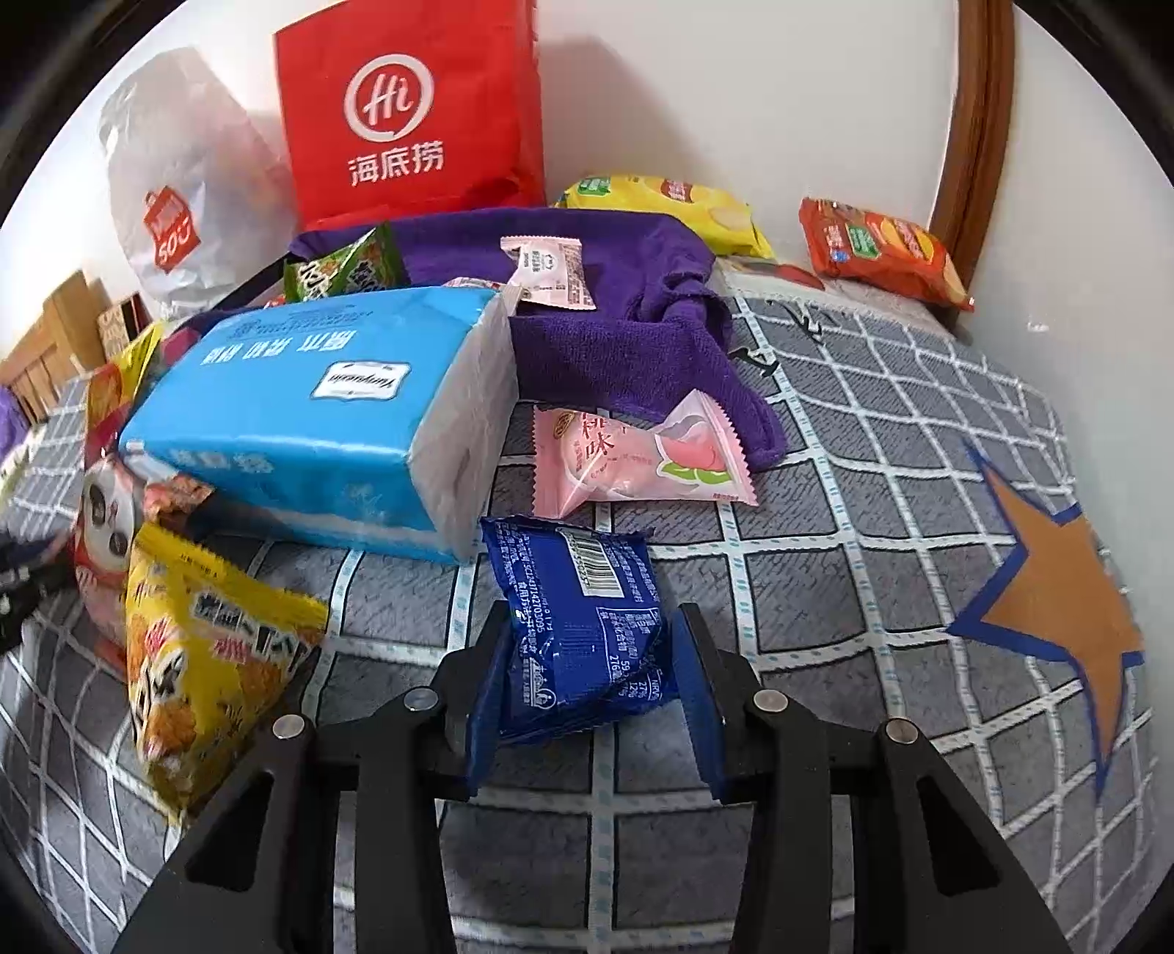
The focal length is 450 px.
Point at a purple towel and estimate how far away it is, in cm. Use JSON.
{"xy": [624, 330], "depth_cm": 16.3}
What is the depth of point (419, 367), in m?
0.111
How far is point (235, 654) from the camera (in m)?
0.079
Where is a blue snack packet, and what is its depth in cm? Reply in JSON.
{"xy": [579, 624], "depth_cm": 10.8}
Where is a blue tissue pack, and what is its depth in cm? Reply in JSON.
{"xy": [322, 410], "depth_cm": 10.1}
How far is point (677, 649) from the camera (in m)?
0.107
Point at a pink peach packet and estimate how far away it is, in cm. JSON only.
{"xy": [638, 461], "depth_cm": 14.0}
